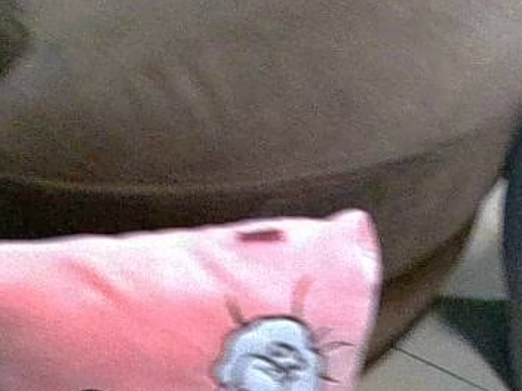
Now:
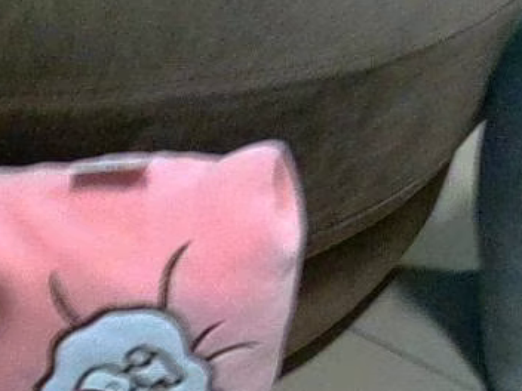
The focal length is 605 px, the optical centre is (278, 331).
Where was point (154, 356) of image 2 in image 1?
[288, 349]
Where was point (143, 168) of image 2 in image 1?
[281, 228]
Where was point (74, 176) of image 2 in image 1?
[239, 234]
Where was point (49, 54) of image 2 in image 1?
[213, 154]
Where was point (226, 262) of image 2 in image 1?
[333, 288]
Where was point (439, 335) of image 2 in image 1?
[474, 355]
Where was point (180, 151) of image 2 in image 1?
[296, 215]
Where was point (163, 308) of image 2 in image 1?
[294, 317]
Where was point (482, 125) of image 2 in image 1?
[503, 188]
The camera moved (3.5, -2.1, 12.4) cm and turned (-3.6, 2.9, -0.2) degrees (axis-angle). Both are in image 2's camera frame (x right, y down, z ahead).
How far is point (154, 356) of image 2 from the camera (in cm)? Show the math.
Match in image 1: (288, 349)
Lens distortion: small
Without the rotation = (288, 349) rotated by (3.6, -2.9, 0.2) degrees = (257, 311)
Parallax in x = 257 − 154 = 103 px
Pixels from centre = 257 − 278 = -21 px
Depth = (focal length × move right − pixels from centre × move ahead) / parallax = (605 × 3.5 − (-21) × 12.4) / 103 = (2117.5 − (-260.4)) / 103 = 2377.9 / 103 = 23.1 cm
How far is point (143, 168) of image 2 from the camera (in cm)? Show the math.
Match in image 1: (281, 228)
Lens distortion: small
Without the rotation = (281, 228) rotated by (3.6, -2.9, 0.2) degrees = (251, 188)
Parallax in x = 251 − 143 = 108 px
Pixels from centre = 251 − 278 = -27 px
Depth = (focal length × move right − pixels from centre × move ahead) / parallax = (605 × 3.5 − (-27) × 12.4) / 108 = (2117.5 − (-334.8)) / 108 = 2452.3 / 108 = 22.7 cm
